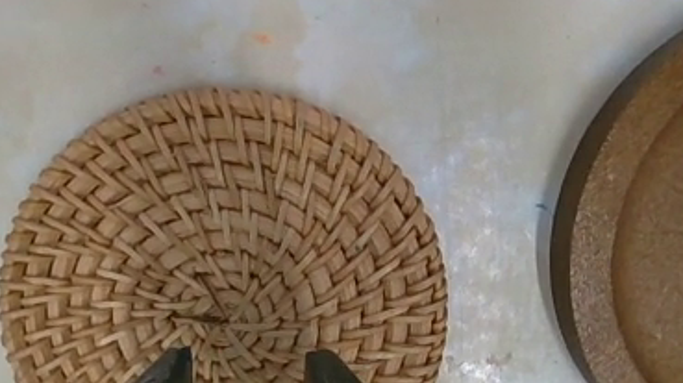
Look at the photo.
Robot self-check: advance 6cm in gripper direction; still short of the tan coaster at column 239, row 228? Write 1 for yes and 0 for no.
0
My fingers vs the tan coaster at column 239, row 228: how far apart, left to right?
0.2cm left
